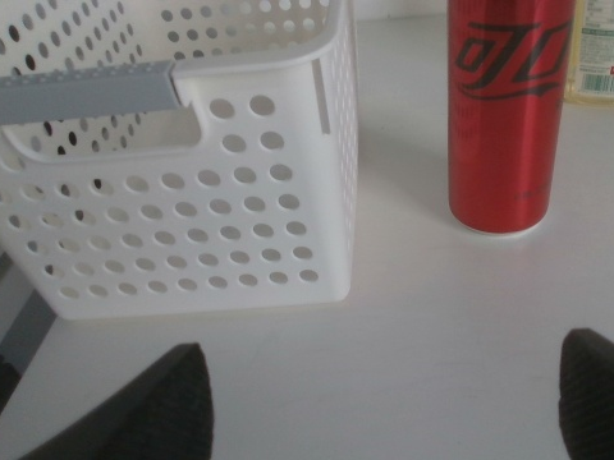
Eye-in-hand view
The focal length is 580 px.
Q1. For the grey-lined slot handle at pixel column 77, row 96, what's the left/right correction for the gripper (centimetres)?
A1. left 10.8 centimetres

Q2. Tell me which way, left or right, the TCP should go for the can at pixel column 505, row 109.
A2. right

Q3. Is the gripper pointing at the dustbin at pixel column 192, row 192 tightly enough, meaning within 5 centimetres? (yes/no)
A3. no

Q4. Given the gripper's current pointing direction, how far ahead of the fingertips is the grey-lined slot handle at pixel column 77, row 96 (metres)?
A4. 0.111 metres

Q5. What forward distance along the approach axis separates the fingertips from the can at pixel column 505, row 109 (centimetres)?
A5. 16.9 centimetres

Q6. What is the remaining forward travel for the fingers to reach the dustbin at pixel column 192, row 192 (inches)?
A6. 5.3 inches

